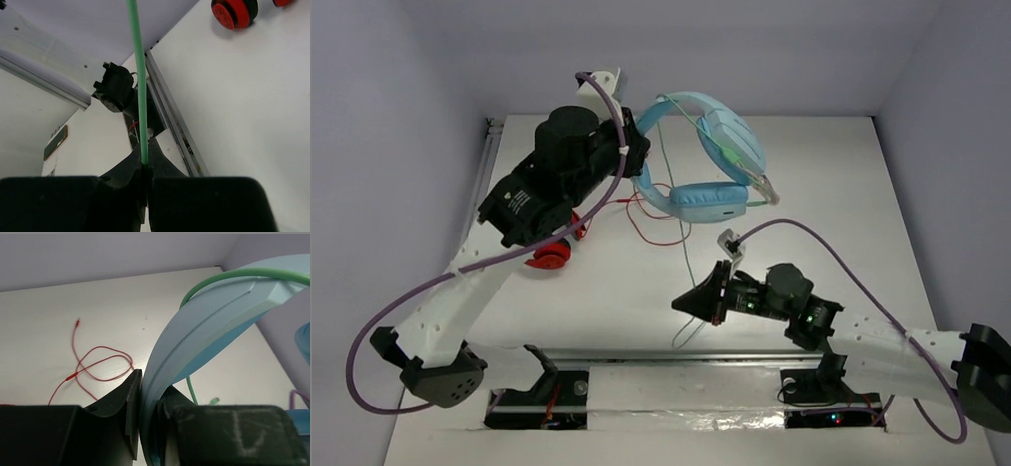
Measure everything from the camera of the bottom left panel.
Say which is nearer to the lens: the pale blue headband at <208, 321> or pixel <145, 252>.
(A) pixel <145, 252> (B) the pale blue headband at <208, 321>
B
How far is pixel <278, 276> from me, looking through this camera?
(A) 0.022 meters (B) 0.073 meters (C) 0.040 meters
B
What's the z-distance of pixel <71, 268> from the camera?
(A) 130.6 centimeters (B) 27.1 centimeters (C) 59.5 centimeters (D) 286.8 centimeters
C
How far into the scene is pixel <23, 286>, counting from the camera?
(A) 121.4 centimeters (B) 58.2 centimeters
B
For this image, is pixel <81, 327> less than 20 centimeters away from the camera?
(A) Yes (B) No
B
